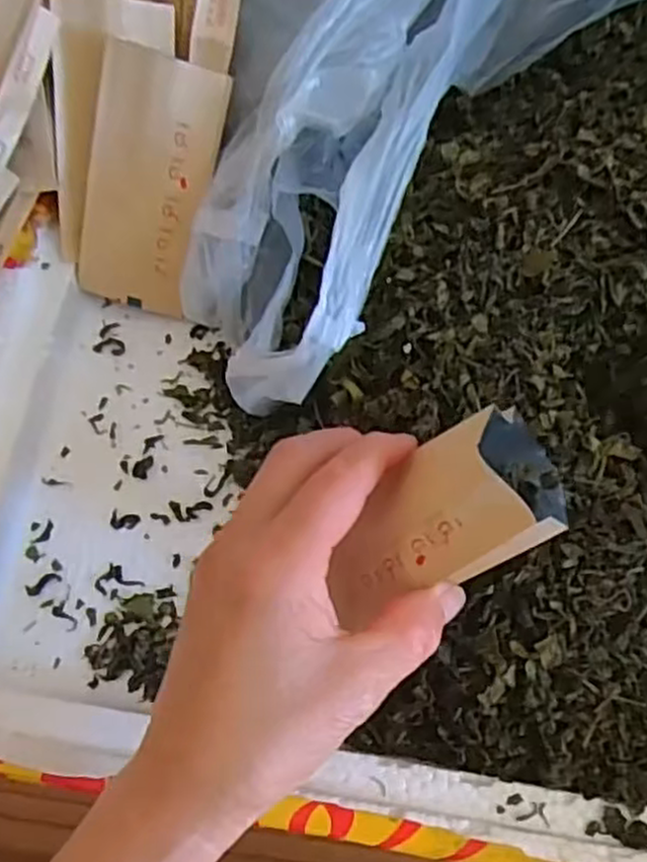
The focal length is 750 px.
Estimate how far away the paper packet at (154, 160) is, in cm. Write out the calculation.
Opposite edges: (173, 58), (122, 303)
True size ≈ 11.5 cm
Apparent size = √((173 - 122)² + (303 - 58)²) = 250 px
Depth = focal length × true size / apparent size = 750 × 11.5 / 250 = 34.5 cm
